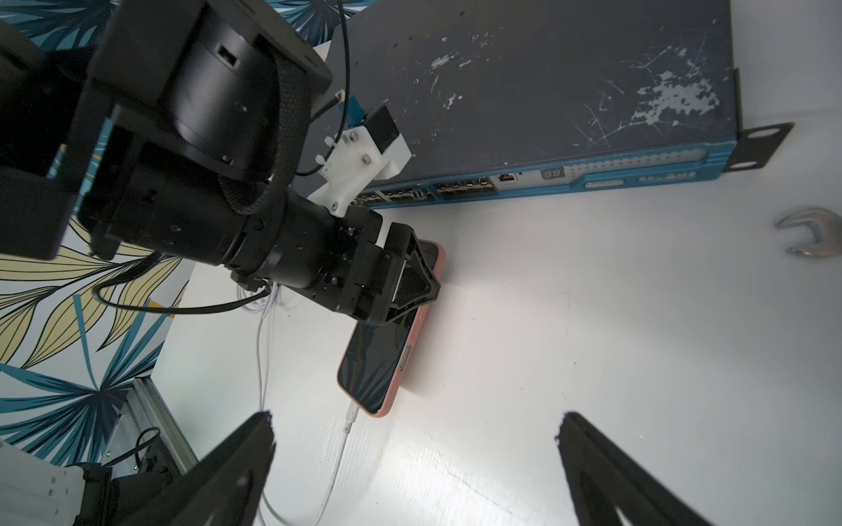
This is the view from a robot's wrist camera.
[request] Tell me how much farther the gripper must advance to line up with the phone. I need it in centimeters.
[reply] 13.0
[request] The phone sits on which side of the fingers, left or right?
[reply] left
